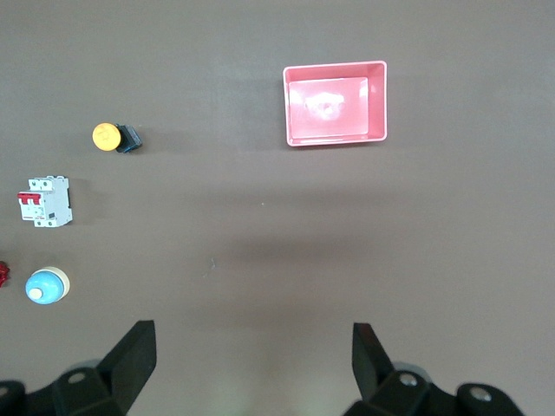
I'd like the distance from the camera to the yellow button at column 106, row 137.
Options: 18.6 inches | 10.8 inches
18.6 inches
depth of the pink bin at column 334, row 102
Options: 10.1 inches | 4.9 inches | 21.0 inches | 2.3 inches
21.0 inches
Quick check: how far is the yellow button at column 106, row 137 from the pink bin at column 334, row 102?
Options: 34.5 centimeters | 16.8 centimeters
34.5 centimeters
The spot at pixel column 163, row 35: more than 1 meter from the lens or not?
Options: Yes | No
No
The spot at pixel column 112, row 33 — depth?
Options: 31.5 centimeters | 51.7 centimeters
51.7 centimeters
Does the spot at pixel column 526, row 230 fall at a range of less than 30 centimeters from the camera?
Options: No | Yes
No
